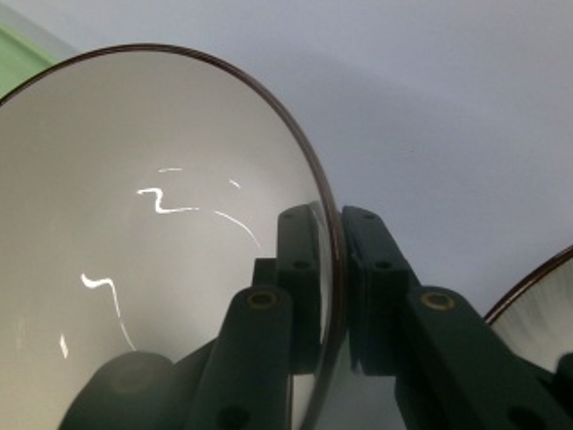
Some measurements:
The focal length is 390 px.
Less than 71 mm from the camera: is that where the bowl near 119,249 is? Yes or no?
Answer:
No
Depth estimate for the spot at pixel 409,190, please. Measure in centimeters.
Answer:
Estimated at 13.6 cm.
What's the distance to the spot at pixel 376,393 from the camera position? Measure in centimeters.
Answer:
Depth: 12.3 cm.
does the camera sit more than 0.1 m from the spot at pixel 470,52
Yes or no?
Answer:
Yes
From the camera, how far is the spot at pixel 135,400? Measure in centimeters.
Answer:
The camera is 5.1 cm from the spot at pixel 135,400.
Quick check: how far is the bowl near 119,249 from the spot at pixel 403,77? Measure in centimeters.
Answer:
12.7 cm
